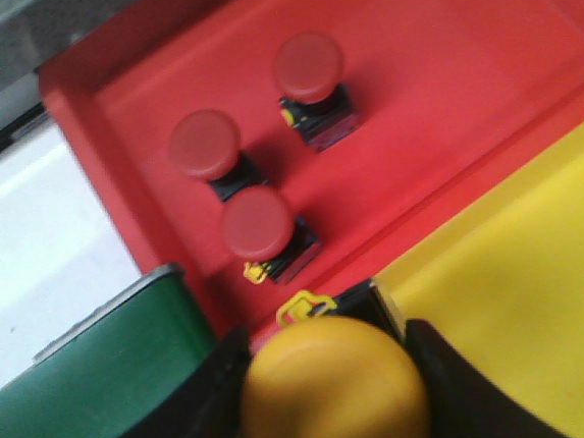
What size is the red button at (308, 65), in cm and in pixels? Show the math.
True size ≈ 3.8 cm
Opposite edges: (308, 33), (308, 103)
Size in pixels = 103 − 33 = 70 px
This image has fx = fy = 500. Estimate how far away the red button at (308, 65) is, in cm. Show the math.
Distance from the camera = focal length × true size ÷ size in pixels = 500 × 3.8 ÷ 70 = 27.1 cm
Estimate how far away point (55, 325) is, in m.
0.33
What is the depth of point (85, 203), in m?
0.35
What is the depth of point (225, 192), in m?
0.29
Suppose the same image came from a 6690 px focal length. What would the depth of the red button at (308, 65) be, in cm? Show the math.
Distance from the camera = focal length × true size ÷ size in pixels = 6690 × 3.8 ÷ 70 = 363.2 cm
